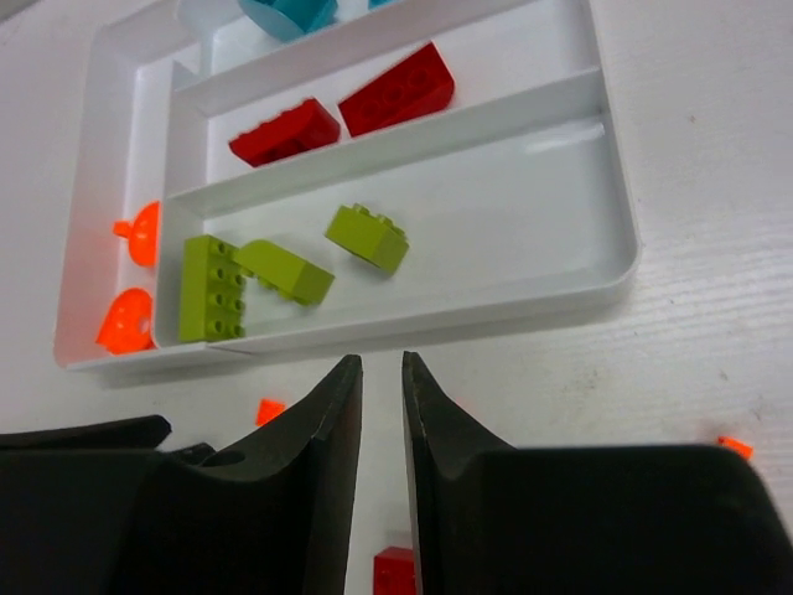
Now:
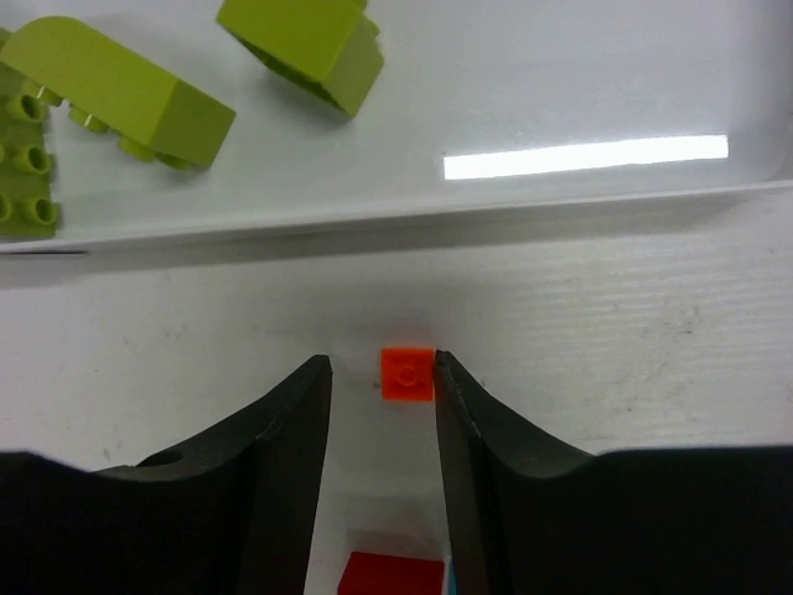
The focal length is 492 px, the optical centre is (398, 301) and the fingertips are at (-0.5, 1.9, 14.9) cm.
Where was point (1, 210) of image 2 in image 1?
[219, 328]
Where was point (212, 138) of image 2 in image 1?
[322, 288]
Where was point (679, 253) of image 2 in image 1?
[581, 338]
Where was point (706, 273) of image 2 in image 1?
[599, 349]
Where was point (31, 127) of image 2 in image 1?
[237, 289]
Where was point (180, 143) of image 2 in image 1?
[305, 291]
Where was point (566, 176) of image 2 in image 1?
[501, 286]
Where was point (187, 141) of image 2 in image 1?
[309, 290]
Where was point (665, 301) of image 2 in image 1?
[576, 368]
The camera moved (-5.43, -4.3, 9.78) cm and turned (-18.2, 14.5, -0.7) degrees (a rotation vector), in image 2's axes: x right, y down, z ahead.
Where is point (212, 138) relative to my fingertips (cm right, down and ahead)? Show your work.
In image 1: (322, 288)
Lens distortion: small
With the camera's turn undone = (322, 288) rotated by (18.2, -14.5, 0.7) degrees = (177, 114)
Disparity in x = 177 − 212 = -35 px
Pixels from centre = 177 − 398 = -221 px
Depth = (focal length × move right − pixels from centre × move ahead) / disparity = (492 × (-5.43) − (-221) × 9.78) / (-35) = (-2671.56 − (-2161.38)) / (-35) = -510.18 / (-35) = 14.6 cm
Right of the camera = (x − centre x) × depth / focal length = (212 − 398) × 14.6 / 492 = -5.5 cm
Down from the camera = (y − centre y) × depth / focal length = (138 − 301) × 14.6 / 492 = -4.8 cm
Offset = (right, down, depth) − fingertips = (-5.5, -4.8, 14.6) − (-0.5, 1.9, 14.9) = (-5.0, -6.7, -0.3) cm
If I closed now, would that point be between the fingertips? no
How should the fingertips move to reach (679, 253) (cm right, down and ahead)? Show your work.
In image 1: (581, 338)
Lens distortion: small
With the camera's turn undone = (581, 338) rotated by (18.2, -14.5, 0.7) degrees = (451, 182)
Disparity in x = 451 − 679 = -228 px
Pixels from centre = 451 − 398 = 53 px
Depth = (focal length × move right − pixels from centre × move ahead) / disparity = (492 × (-5.43) − 53 × 9.78) / (-228) = (-2671.56 − 518.34) / (-228) = -3189.9 / (-228) = 14.0 cm
Right of the camera = (x − centre x) × depth / focal length = (679 − 398) × 14.0 / 492 = 8.0 cm
Down from the camera = (y − centre y) × depth / focal length = (253 − 301) × 14.0 / 492 = -1.4 cm
Offset = (right, down, depth) − fingertips = (8.0, -1.4, 14.0) − (-0.5, 1.9, 14.9) = (8.5, -3.3, -0.9) cm
If I closed now, would that point be between the fingertips? no
